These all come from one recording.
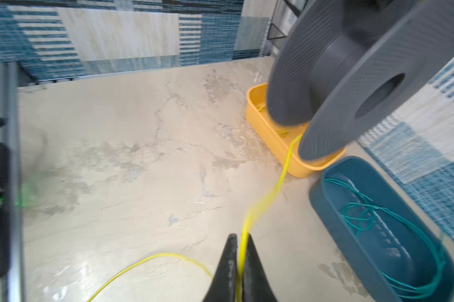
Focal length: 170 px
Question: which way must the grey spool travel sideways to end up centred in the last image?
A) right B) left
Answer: B)

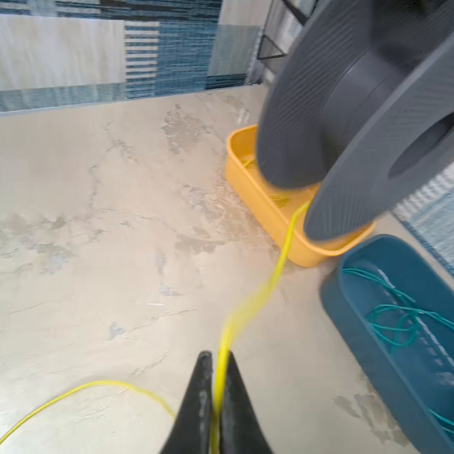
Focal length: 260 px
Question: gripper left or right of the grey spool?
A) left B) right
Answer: A)

